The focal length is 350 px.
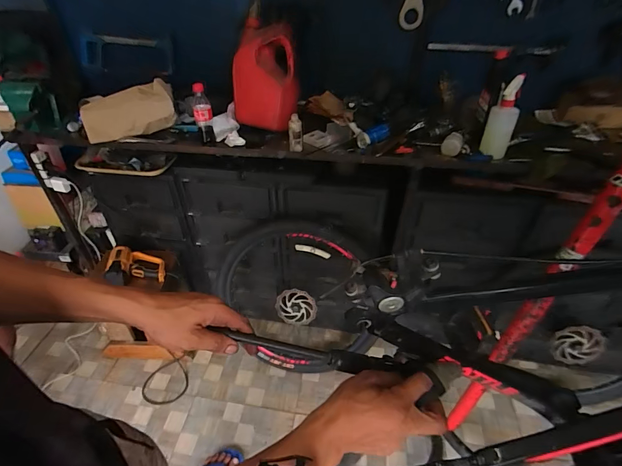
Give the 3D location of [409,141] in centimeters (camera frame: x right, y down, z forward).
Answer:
(30.2, -28.5, 110.7)

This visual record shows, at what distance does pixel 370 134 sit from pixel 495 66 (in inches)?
17.89

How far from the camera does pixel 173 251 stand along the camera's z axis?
54.98 inches

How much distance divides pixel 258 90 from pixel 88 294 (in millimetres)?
912

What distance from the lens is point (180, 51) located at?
127.3 centimetres

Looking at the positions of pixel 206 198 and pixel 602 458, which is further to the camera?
pixel 206 198

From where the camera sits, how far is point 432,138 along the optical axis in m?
1.114

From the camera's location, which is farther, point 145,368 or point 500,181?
point 145,368

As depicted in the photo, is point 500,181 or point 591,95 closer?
point 500,181

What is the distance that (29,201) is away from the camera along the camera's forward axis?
1.496 meters

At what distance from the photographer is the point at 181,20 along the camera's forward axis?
1.239m

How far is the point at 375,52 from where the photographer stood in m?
1.175

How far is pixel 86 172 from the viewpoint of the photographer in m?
1.253

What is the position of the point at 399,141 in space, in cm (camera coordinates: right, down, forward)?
(26.8, -28.2, 109.2)

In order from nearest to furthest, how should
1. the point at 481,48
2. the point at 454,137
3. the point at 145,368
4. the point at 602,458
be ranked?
the point at 602,458, the point at 454,137, the point at 481,48, the point at 145,368

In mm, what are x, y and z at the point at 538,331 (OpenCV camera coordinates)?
(796, 347, 1291)

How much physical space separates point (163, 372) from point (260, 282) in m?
0.541

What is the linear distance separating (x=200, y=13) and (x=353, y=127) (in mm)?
676

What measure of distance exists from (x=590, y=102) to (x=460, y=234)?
0.589 meters

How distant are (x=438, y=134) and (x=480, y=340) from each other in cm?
76.0

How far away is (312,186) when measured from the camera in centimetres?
115.4

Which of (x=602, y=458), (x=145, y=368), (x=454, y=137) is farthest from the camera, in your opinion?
(x=145, y=368)

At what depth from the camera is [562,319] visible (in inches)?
50.13
